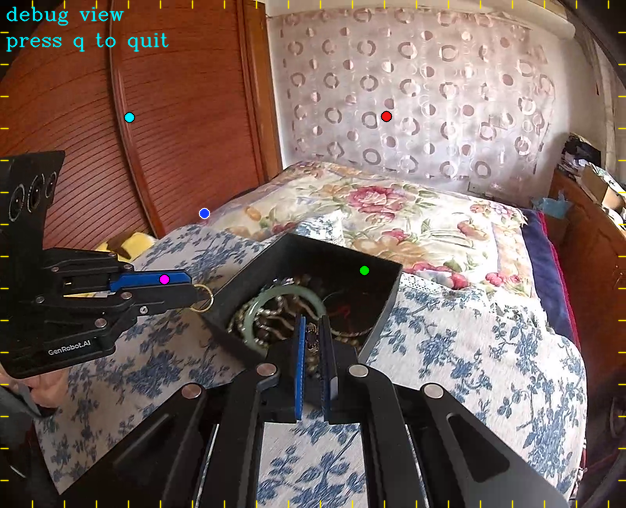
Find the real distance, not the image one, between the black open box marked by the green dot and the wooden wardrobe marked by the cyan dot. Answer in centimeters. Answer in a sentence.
As the crow flies, the black open box marked by the green dot to the wooden wardrobe marked by the cyan dot is 93.0 centimetres.

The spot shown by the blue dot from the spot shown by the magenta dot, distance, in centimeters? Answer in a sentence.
Going straight from the spot shown by the blue dot to the spot shown by the magenta dot covers 101.7 centimetres.

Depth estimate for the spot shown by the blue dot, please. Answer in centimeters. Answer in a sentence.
The spot shown by the blue dot sits 104.0 centimetres from the camera.

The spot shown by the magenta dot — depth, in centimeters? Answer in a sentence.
In camera coordinates, the spot shown by the magenta dot has a depth of 14.0 centimetres.

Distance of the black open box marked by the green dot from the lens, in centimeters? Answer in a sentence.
Relative to the camera, the black open box marked by the green dot sits at a depth of 22.0 centimetres.

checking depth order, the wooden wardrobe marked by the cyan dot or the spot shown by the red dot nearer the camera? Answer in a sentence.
Comparing the wooden wardrobe marked by the cyan dot with the spot shown by the red dot, the nearer to the camera is the wooden wardrobe marked by the cyan dot.

